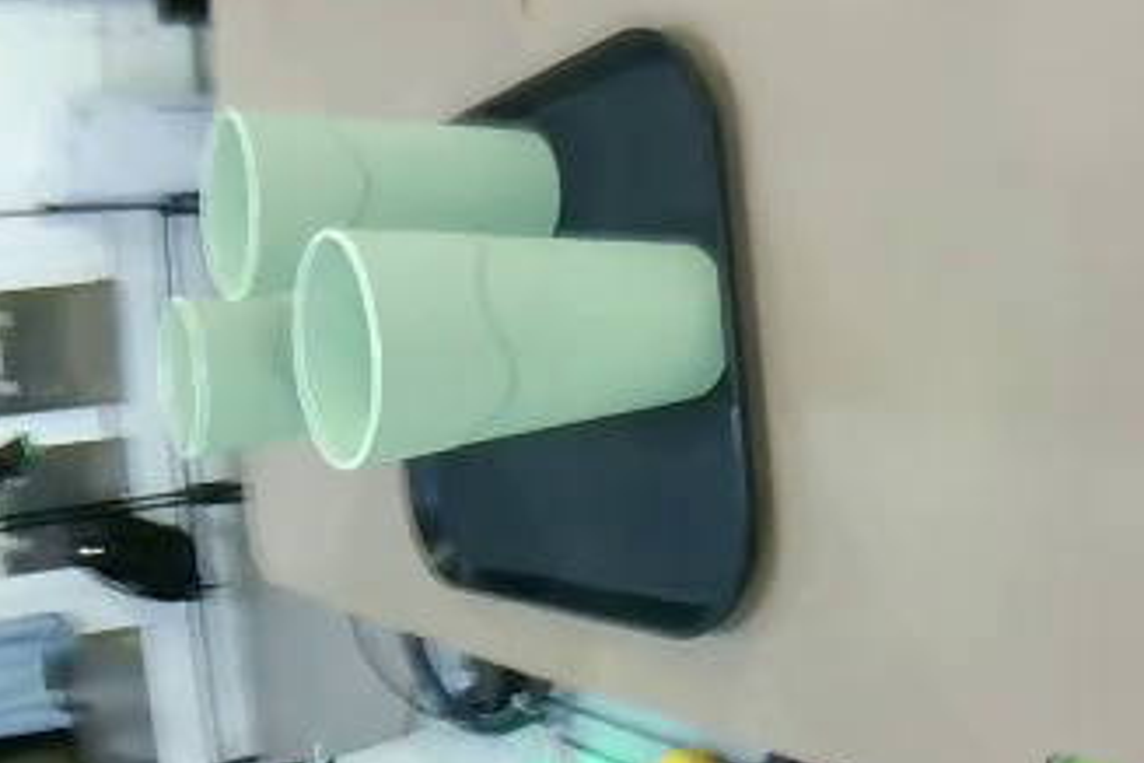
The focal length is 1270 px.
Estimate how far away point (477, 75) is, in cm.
67.1
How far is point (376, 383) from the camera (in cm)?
41.5
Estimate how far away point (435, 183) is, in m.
0.564
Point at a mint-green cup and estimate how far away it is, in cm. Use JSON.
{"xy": [439, 341], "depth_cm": 42.6}
